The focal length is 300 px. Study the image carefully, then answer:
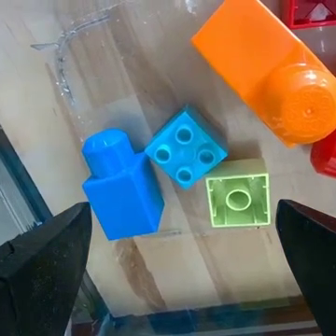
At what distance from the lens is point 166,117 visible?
0.583 ft

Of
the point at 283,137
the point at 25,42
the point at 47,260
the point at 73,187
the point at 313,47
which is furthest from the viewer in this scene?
the point at 73,187

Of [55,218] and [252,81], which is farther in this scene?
[252,81]

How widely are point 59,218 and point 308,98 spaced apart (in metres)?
0.090

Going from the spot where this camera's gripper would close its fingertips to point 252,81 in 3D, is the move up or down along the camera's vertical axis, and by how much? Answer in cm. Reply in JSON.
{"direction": "up", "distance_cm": 5.3}

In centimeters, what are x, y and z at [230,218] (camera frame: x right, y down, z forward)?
(3.6, 2.9, 17.4)

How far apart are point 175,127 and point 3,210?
159 millimetres

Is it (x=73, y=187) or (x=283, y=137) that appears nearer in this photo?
(x=283, y=137)

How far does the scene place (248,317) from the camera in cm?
22.8

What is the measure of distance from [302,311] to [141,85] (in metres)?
0.190

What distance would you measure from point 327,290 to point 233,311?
0.171m

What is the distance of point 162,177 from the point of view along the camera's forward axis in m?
0.195

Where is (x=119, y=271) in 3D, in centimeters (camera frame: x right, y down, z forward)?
(-3.8, 8.1, 23.9)

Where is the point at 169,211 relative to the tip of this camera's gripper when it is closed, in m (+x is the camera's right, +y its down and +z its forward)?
(-0.008, 0.011, 0.097)

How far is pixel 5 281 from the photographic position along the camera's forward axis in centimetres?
5.7

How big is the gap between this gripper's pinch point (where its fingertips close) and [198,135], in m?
0.059

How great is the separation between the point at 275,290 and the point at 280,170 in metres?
0.098

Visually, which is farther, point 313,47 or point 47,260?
point 313,47

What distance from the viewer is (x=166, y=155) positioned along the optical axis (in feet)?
0.535

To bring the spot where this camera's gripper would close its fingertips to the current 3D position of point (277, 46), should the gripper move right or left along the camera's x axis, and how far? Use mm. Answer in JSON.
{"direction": "right", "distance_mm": 34}

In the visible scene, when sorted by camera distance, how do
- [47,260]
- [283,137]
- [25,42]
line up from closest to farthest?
[47,260]
[283,137]
[25,42]

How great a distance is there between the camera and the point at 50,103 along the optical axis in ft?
0.609

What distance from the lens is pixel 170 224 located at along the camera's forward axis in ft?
0.693

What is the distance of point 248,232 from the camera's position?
204 millimetres

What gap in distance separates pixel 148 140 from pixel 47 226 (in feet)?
0.361

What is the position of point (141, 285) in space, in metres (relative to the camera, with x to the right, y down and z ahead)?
(-0.021, 0.094, 0.242)

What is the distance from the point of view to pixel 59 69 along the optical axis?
0.176m
